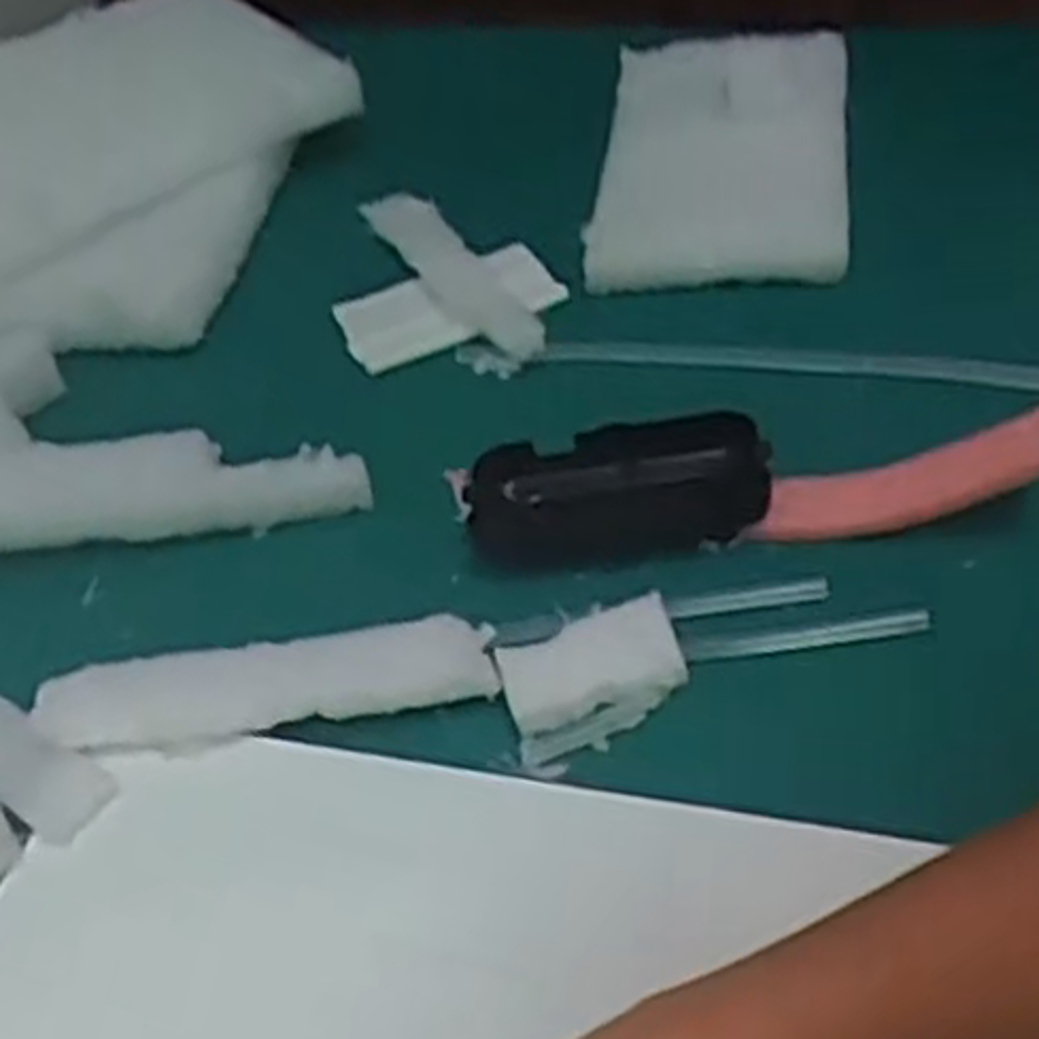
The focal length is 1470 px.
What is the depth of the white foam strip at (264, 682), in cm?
50.0
